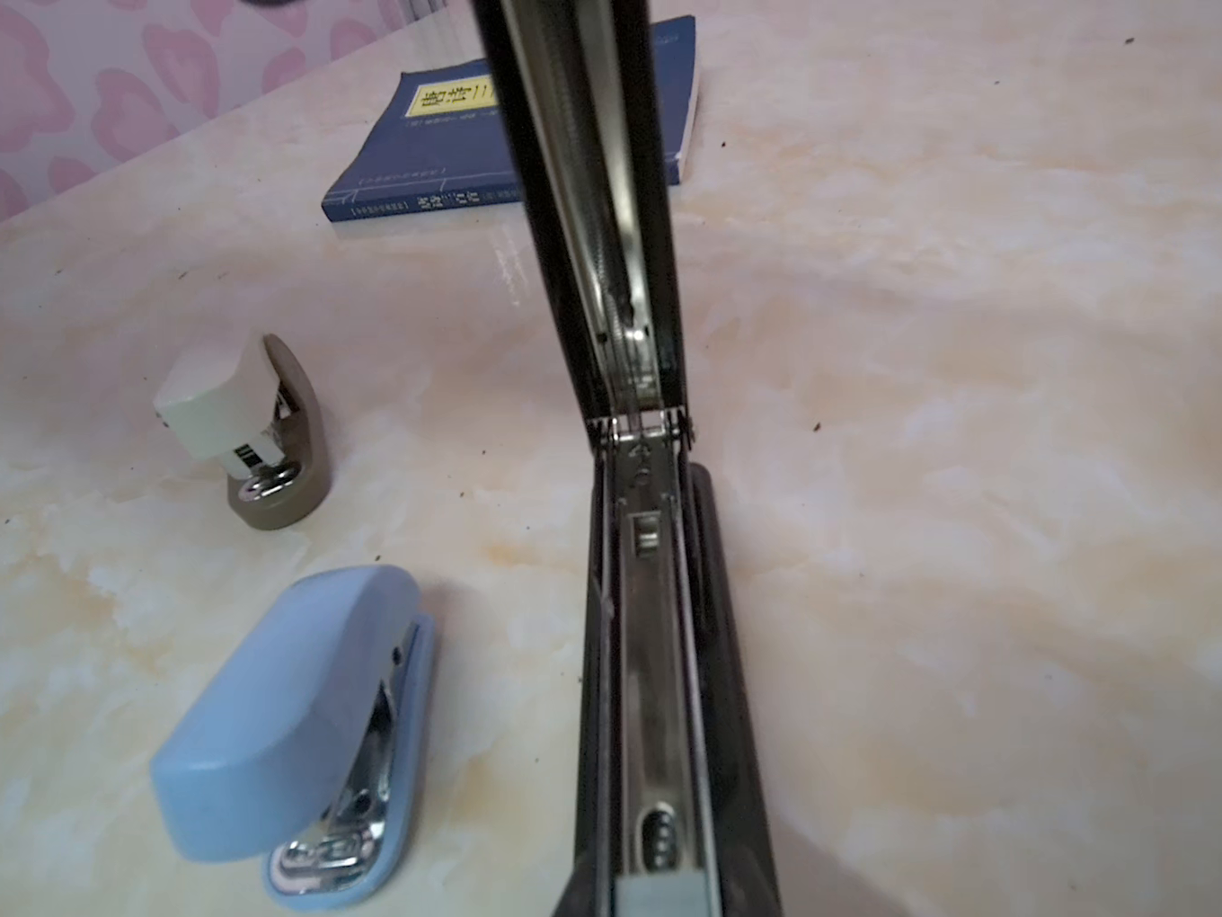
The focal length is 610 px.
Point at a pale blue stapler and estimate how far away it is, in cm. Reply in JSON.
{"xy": [284, 773], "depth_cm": 9.4}
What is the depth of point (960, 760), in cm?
11.3
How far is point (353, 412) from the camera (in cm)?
21.1
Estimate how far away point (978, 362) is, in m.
0.178
